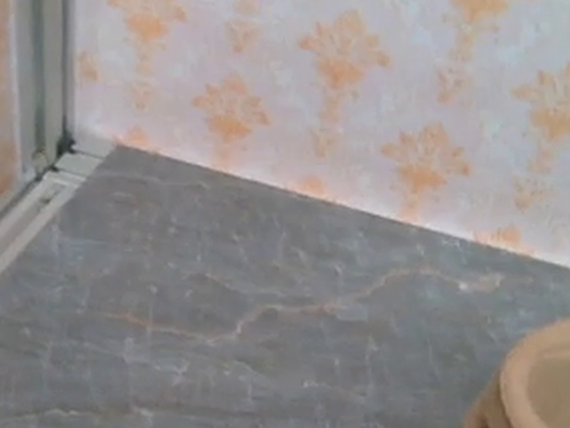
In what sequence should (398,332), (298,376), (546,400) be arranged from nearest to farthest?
(546,400) → (298,376) → (398,332)

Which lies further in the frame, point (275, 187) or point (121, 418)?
point (275, 187)

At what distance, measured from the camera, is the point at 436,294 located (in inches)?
20.26

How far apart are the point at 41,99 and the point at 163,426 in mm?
314

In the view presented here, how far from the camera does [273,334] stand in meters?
0.46

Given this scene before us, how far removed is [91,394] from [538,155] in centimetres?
33.5

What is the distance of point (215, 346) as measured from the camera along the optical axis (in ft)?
1.45

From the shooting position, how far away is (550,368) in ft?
0.98

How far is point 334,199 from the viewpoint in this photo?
61.0 cm

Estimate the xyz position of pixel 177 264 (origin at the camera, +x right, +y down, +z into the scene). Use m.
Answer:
(-0.068, 0.032, 0.496)

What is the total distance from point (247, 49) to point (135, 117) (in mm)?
110

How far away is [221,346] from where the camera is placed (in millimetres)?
442

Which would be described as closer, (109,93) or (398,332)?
(398,332)

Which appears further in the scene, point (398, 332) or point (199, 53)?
point (199, 53)

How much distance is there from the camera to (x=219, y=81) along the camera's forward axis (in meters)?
0.58

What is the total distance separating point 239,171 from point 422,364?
0.23 m

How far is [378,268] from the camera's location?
0.53m

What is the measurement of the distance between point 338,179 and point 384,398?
0.686 feet

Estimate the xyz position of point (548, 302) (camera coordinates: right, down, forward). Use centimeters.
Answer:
(16.3, 5.7, 52.8)

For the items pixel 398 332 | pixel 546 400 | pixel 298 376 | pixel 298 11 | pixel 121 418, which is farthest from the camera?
pixel 298 11

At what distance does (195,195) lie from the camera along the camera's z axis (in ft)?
1.84

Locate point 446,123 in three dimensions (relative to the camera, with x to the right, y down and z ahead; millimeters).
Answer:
(105, -59, 561)

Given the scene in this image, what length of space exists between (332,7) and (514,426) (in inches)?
13.35
